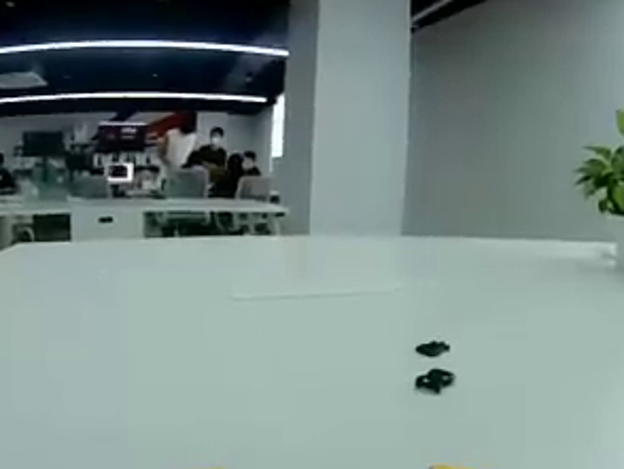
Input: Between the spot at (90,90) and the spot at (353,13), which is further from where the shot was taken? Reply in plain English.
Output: Of the pair the spot at (353,13) and the spot at (90,90), the one farther out is the spot at (90,90).
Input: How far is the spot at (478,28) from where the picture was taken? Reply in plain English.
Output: Relative to the camera, the spot at (478,28) sits at a depth of 9.6 feet.
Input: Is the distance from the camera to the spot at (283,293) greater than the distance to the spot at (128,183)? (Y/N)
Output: N
